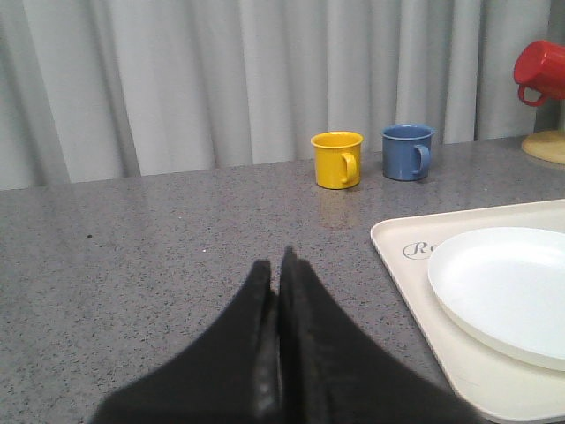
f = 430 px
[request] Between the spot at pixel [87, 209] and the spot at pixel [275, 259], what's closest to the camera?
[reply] spot at pixel [275, 259]
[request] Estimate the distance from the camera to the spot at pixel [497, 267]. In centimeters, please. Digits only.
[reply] 42.4
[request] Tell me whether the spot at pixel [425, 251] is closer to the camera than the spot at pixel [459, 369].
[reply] no
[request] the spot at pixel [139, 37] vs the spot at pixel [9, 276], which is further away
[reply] spot at pixel [139, 37]
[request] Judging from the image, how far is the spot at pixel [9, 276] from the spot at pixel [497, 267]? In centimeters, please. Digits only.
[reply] 51.9
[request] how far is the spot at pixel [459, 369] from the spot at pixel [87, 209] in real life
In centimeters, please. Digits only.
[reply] 53.9
